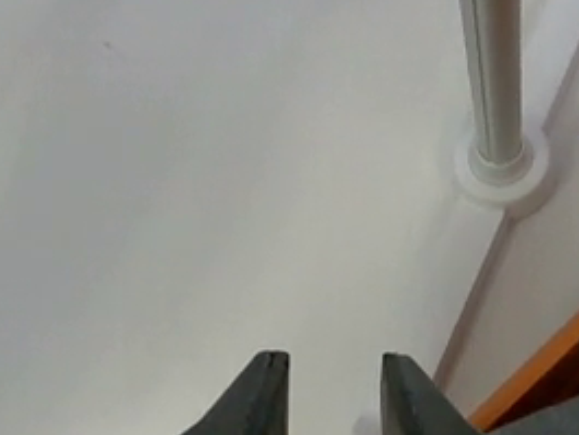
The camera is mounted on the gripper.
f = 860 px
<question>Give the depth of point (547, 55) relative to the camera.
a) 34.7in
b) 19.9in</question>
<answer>b</answer>
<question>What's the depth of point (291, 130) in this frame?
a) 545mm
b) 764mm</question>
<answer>a</answer>
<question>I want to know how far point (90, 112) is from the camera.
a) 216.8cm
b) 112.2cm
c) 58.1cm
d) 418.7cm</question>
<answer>c</answer>
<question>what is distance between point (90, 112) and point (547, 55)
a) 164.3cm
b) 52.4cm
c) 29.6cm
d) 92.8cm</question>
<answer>c</answer>
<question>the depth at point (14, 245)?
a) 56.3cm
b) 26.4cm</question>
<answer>a</answer>
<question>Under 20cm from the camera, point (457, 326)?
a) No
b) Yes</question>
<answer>a</answer>
